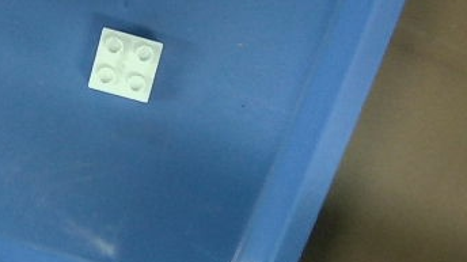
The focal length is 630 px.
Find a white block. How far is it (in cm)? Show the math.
Pixel: (128, 59)
Opposite edges: (96, 57), (155, 73)
Apparent size = sqrt((155 - 96)^2 + (73 - 57)^2) = 61 px
Physical size ≈ 3.6 cm
Distance from the camera = focal length * physical size / apparent size = 630 * 3.6 / 61 = 37.2 cm
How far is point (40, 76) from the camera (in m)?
0.370
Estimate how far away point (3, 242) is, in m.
0.375
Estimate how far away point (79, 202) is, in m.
0.380
